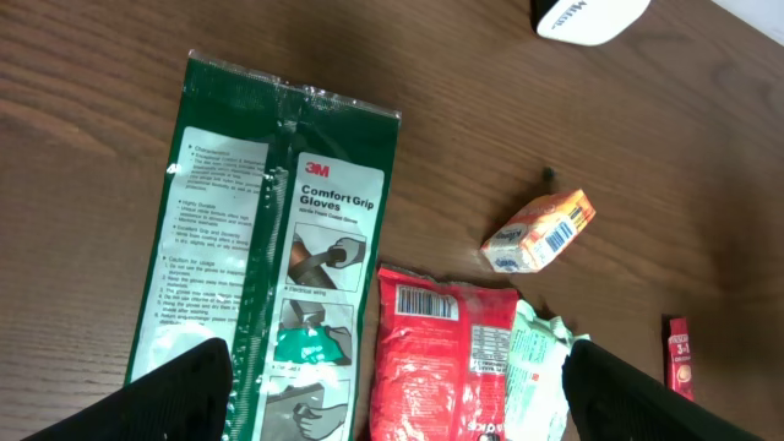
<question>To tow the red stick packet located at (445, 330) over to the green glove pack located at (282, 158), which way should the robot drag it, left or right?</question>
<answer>Left.</answer>
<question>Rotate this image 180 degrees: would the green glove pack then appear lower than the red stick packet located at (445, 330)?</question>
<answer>Yes.</answer>
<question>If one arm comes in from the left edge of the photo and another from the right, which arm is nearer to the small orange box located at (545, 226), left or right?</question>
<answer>Right.</answer>
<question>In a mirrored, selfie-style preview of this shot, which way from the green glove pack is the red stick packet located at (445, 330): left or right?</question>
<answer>Left.</answer>
